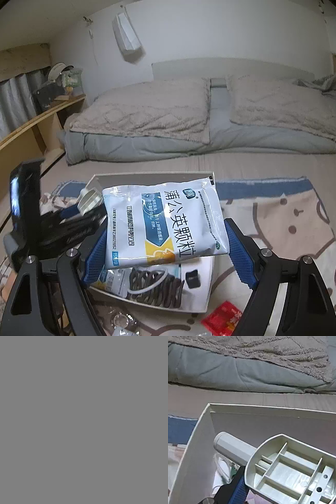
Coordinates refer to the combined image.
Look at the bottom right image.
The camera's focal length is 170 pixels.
Point (309, 400) and the white box located at (299, 428): which one is nearer to the camera? the white box located at (299, 428)
Point (225, 463) and point (277, 366): which one is nearer to the camera? point (225, 463)
Point (256, 387) and point (268, 447): which one is nearer to the camera? point (268, 447)
Please determine how far apart point (183, 407) and point (268, 447) are. approx. 39 centimeters
What's the straight distance from point (256, 387) over to the white box located at (299, 428)? approx. 31 centimeters
Check: point (183, 407) nearer than 70 centimeters to camera? yes
how far away is point (205, 357) from point (225, 463) approx. 37 centimeters
How far does point (205, 357) lie from the point of view of this shot? approx. 50 centimeters
